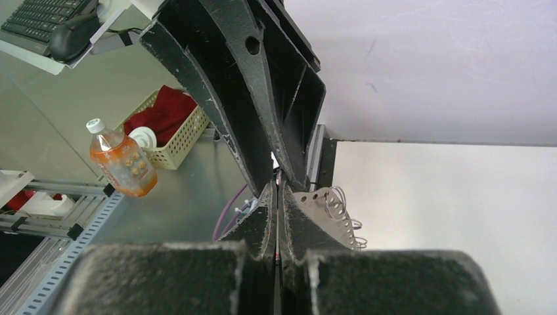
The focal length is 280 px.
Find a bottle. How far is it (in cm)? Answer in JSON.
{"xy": [119, 157], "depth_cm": 59.1}
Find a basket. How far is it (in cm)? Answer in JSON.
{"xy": [167, 157], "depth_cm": 69.4}
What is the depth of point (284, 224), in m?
0.093
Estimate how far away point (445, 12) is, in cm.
53.6
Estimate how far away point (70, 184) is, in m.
0.745
